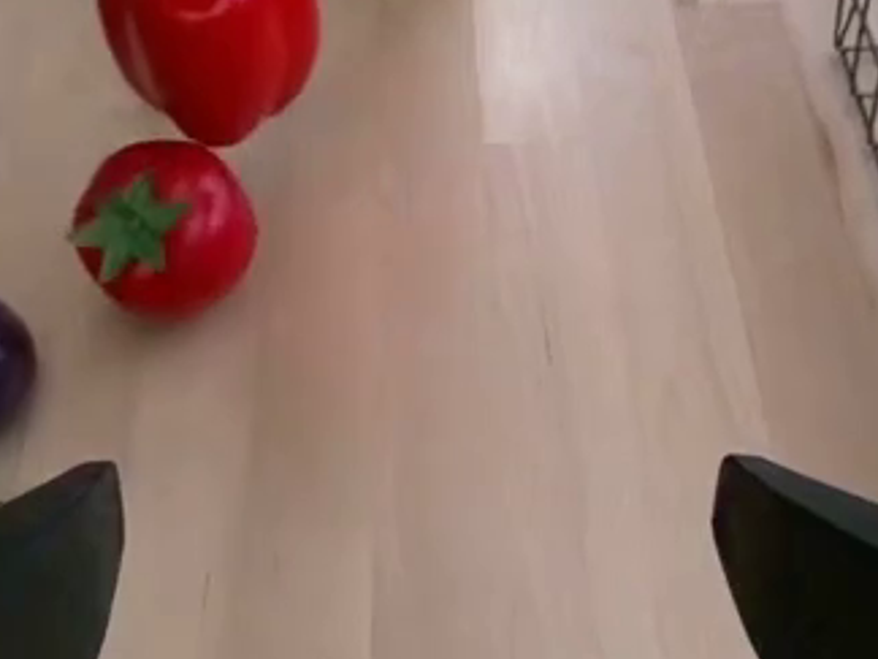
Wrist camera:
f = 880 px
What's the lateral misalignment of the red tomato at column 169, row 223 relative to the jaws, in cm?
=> 6.8 centimeters left
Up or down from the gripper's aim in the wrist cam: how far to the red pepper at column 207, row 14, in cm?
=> 6.2 centimeters up
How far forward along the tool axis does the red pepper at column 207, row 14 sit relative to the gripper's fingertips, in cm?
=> 22.2 centimeters
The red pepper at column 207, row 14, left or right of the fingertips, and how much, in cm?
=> 5.0 centimeters left
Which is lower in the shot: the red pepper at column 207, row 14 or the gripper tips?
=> the gripper tips
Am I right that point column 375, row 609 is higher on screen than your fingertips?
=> no
